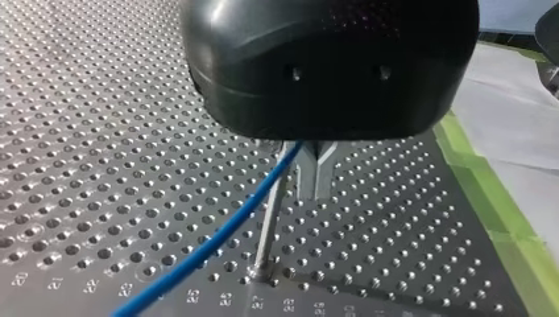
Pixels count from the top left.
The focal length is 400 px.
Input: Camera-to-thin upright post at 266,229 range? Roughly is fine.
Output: Roughly 24 centimetres from the viewpoint.
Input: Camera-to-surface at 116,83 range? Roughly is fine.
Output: Roughly 42 centimetres from the viewpoint.
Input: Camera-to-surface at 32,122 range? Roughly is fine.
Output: Roughly 35 centimetres from the viewpoint.
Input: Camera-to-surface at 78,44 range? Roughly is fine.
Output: Roughly 47 centimetres from the viewpoint.
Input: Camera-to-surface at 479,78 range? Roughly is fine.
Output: Roughly 66 centimetres from the viewpoint.
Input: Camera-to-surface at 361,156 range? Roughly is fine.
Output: Roughly 40 centimetres from the viewpoint.
